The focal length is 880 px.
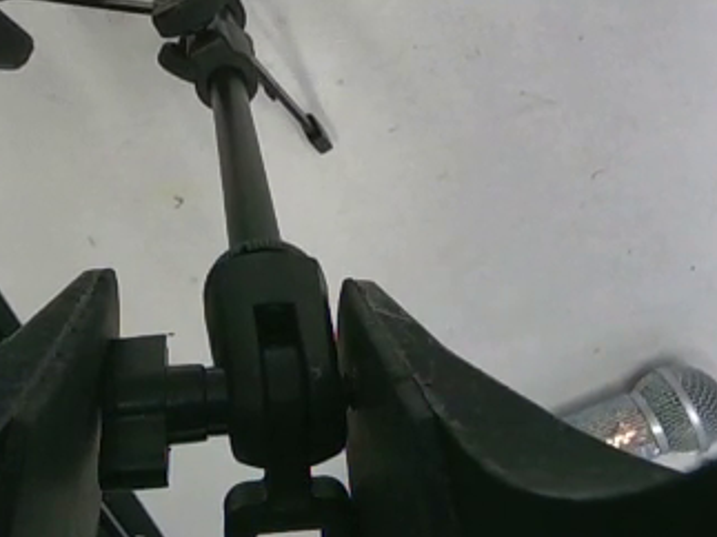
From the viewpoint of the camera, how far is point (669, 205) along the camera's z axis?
50.8cm

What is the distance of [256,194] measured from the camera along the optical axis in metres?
0.186

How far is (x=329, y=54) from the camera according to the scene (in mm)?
425

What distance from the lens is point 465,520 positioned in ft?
0.202

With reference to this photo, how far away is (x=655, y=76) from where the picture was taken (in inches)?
18.49

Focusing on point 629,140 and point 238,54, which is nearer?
point 238,54

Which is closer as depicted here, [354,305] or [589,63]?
[354,305]

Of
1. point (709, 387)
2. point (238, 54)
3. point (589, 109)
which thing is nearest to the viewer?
point (238, 54)

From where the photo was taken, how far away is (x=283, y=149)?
44.3 cm

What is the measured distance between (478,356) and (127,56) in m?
0.264

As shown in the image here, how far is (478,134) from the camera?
46.2cm

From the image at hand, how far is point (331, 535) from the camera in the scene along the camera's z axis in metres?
0.129

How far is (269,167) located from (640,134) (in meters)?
0.200

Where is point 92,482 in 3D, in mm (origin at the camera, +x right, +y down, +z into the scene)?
(-33, 27, 108)

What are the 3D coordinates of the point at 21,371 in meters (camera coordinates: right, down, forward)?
(-0.037, 0.011, 0.094)

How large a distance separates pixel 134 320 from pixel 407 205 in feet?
0.524

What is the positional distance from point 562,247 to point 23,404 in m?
0.446

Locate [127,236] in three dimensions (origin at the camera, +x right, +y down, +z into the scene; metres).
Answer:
(-0.120, -0.017, 0.446)

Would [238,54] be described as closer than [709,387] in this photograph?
Yes

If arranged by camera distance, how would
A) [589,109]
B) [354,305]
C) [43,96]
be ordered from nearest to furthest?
[354,305] → [43,96] → [589,109]

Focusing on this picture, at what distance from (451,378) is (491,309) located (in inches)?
16.56

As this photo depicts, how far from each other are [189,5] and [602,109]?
285 mm

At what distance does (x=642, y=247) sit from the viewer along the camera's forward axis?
517 millimetres
